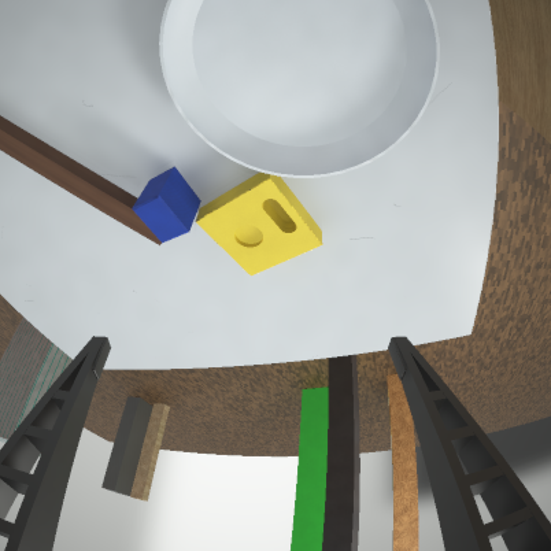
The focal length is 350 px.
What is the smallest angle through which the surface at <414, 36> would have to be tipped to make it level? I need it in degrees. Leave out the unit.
36
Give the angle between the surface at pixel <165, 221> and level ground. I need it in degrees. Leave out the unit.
0
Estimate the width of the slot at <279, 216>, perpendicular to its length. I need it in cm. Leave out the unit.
1
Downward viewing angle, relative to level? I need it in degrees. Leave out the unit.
43
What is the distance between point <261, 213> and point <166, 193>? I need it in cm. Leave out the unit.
6
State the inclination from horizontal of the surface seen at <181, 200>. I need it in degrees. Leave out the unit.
90
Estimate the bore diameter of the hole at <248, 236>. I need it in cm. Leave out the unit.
2
